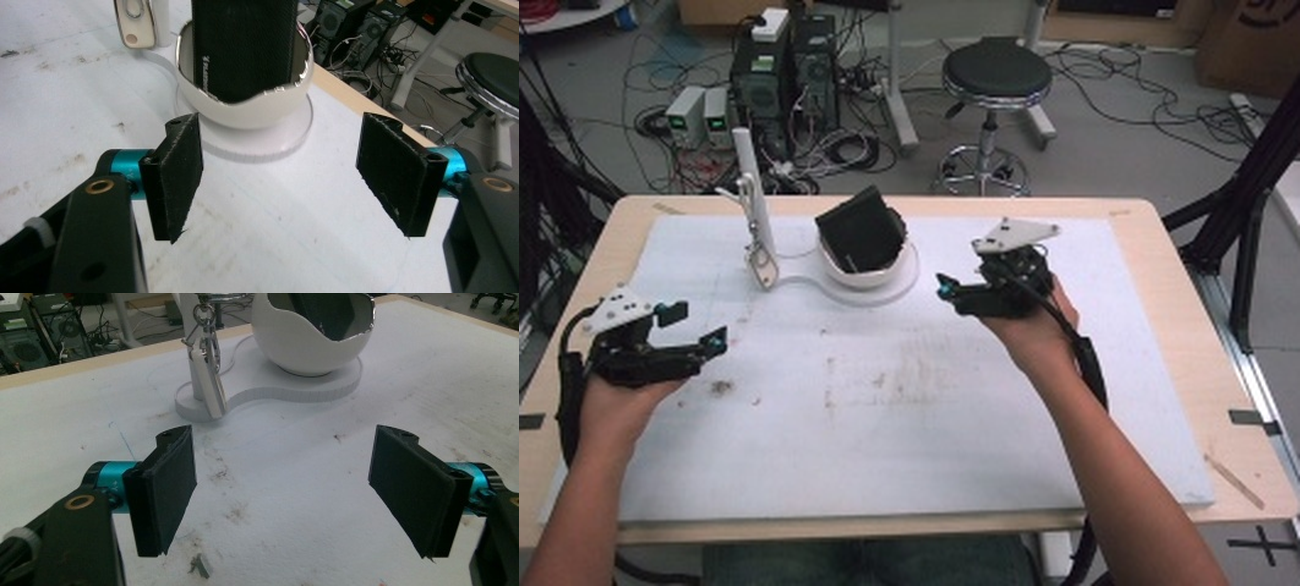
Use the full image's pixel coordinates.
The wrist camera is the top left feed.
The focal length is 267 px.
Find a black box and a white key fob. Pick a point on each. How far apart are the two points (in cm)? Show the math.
Black box: pixel (244, 45), depth ≈ 23.8 cm
White key fob: pixel (136, 21), depth ≈ 31.0 cm
Difference in the image plane ≈ 14.2 cm
Depth difference = 31.0 − 23.8 = 7.2 cm
Distance = √(difference in the image plane² + depth difference²) = √(14.2² + 7.2²) = 15.9 cm
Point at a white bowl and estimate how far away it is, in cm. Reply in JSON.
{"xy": [245, 113], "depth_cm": 23.1}
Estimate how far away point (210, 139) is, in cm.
27.2
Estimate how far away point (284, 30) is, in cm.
22.7
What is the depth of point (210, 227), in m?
0.231
